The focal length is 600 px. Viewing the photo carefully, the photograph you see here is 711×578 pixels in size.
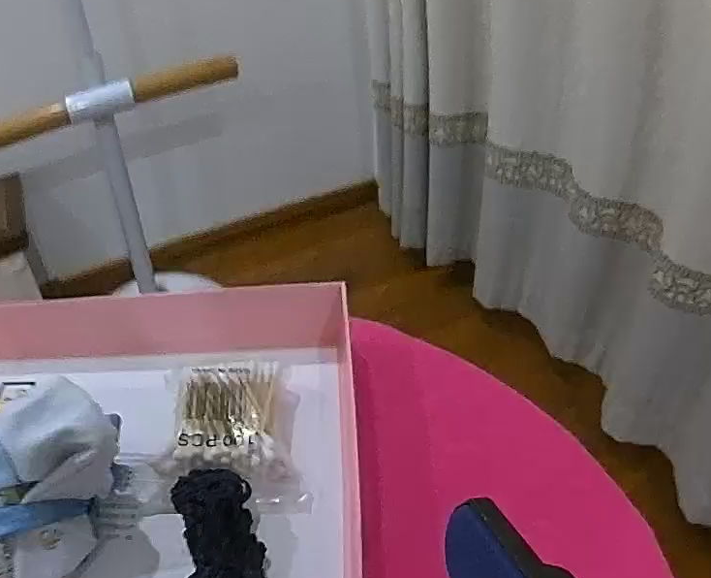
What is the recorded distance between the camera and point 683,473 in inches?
40.83

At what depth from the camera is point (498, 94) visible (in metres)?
1.194

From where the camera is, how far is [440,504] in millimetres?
295

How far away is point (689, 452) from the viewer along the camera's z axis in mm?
1022

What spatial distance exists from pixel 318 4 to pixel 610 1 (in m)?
0.941

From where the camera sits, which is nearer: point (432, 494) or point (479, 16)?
point (432, 494)

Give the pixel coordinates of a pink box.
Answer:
(347, 483)

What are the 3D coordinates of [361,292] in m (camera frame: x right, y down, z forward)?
(0.018, 0.009, 1.641)

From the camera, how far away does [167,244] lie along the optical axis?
1.728 m

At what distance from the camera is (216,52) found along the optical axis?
149.2cm

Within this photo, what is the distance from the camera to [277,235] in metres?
1.874

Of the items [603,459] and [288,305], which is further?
[603,459]

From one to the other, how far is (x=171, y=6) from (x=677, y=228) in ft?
4.077

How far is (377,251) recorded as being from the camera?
70.65 inches

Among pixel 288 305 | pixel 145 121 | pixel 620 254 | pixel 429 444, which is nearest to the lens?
pixel 429 444

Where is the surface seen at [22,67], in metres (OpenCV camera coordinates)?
(-0.767, -0.563, 1.221)

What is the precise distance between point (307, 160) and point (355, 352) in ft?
4.978

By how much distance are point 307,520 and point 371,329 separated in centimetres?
15.0
